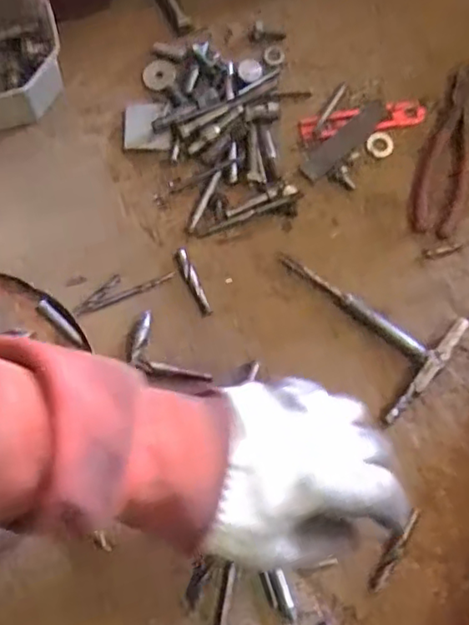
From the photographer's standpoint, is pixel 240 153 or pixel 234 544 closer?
pixel 234 544

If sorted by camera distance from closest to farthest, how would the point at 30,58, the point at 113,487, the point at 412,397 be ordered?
the point at 113,487 < the point at 412,397 < the point at 30,58

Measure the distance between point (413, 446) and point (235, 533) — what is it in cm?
19.5

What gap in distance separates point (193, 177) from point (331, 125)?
0.131 meters

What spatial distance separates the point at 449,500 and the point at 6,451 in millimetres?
333

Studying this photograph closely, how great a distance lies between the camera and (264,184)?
19.76 inches

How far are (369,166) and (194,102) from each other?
0.164 m

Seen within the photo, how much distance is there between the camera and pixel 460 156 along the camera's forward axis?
1.655 ft

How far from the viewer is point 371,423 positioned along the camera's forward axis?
38.2 centimetres

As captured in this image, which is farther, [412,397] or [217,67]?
[217,67]

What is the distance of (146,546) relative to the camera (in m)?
0.439

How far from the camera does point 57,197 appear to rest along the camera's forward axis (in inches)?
19.83

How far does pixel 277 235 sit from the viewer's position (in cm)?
50.0

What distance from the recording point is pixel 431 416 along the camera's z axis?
47.5cm

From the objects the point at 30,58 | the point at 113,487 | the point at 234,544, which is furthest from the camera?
the point at 30,58

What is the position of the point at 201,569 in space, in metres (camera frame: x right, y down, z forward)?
(-0.022, 0.173, 0.437)

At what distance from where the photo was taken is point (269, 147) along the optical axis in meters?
0.507

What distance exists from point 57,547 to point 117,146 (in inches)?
12.50

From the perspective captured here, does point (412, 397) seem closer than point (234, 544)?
No

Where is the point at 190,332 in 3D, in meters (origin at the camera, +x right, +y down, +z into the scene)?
(-0.035, 0.015, 0.488)

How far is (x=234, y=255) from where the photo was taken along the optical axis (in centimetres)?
50.3

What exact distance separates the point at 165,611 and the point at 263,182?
12.74 inches

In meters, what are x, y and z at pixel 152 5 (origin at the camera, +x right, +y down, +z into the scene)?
(-0.081, -0.303, 0.561)
